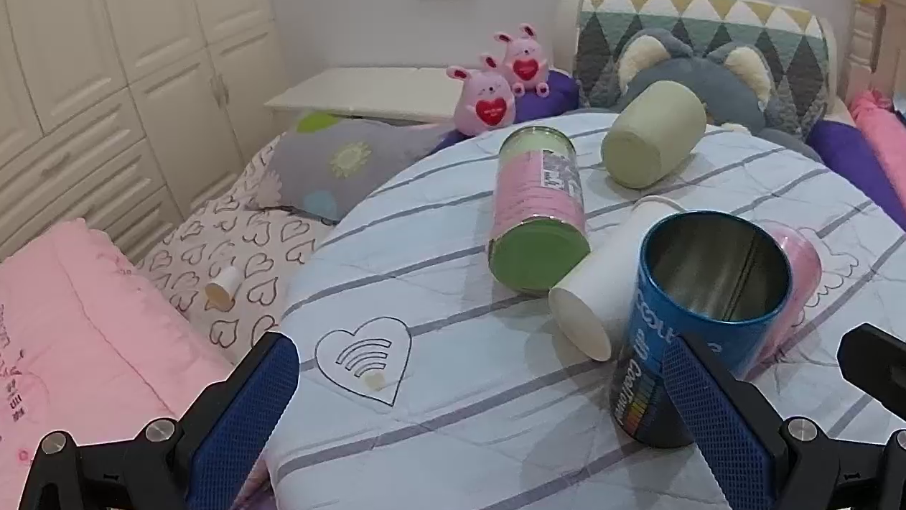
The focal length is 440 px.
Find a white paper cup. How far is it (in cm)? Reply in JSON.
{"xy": [589, 304], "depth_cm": 21.7}
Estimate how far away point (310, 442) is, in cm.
20.7
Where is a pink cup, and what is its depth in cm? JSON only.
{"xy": [800, 252], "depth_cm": 21.1}
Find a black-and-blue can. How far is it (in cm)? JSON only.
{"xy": [712, 275], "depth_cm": 17.6}
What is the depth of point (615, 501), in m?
0.168
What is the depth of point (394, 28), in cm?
151.8
